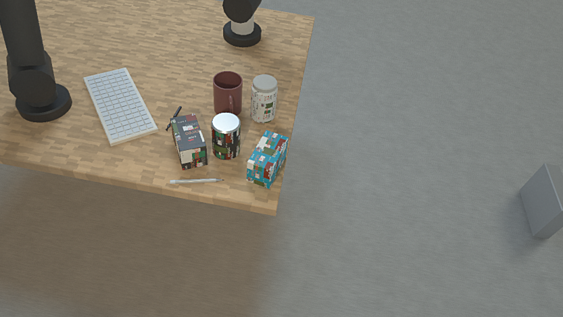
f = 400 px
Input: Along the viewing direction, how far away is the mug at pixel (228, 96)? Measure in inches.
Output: Around 43.6 inches
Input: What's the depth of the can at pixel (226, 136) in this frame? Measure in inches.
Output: Around 38.9 inches
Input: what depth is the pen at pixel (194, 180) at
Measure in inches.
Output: Around 39.2 inches
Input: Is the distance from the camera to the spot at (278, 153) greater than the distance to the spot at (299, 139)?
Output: No
